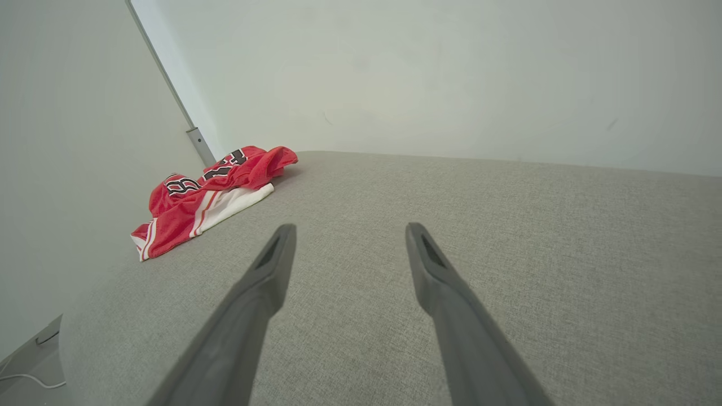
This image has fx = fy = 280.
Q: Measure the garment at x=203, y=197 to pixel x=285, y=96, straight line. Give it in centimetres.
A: It comes to 45.7 cm.
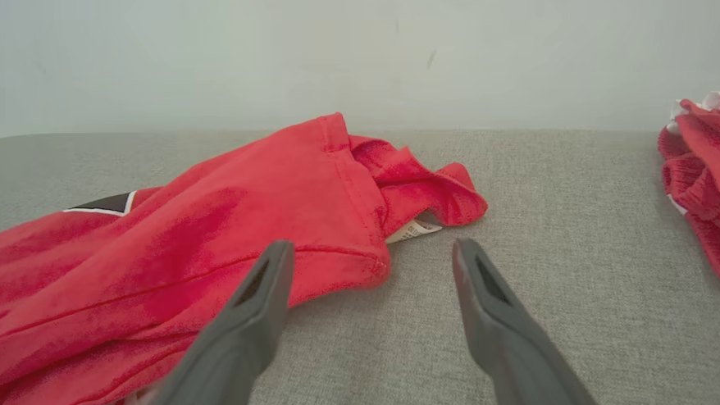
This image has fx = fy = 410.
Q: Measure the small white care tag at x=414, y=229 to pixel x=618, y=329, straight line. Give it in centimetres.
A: It comes to 9.6 cm.
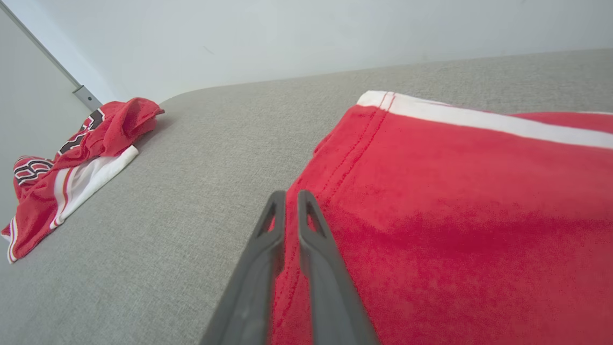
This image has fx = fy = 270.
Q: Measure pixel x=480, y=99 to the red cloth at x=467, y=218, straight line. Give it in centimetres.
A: It comes to 12.0 cm.
